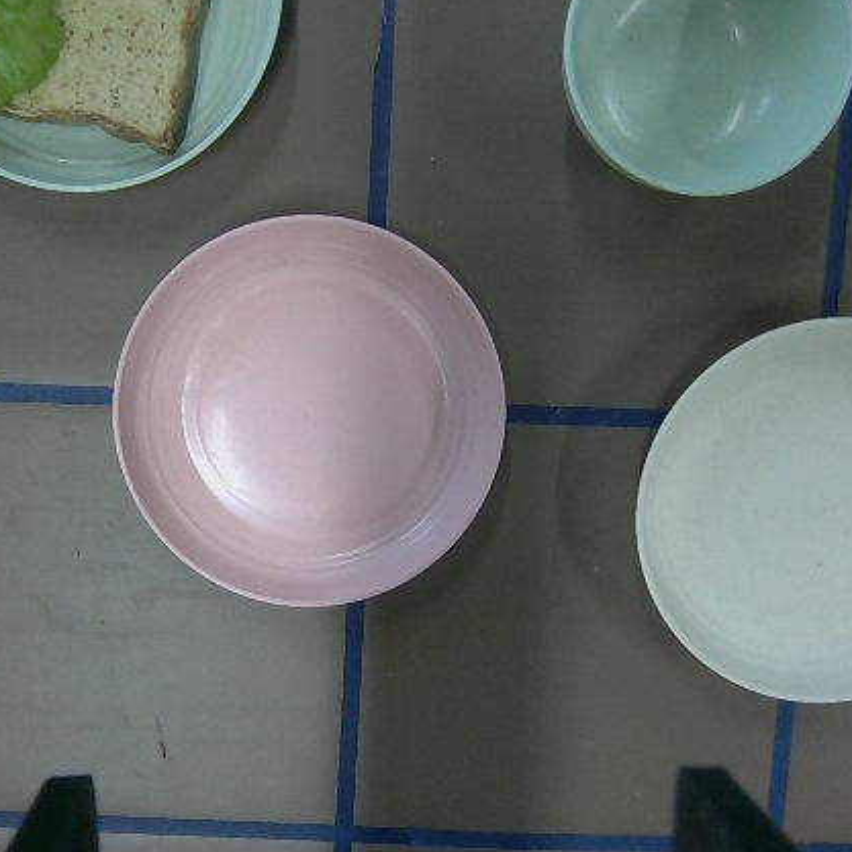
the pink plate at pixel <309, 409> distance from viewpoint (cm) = 50.3
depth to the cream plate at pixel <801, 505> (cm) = 50.4
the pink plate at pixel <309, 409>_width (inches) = 7.9
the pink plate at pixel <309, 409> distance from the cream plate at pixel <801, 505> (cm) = 26.8
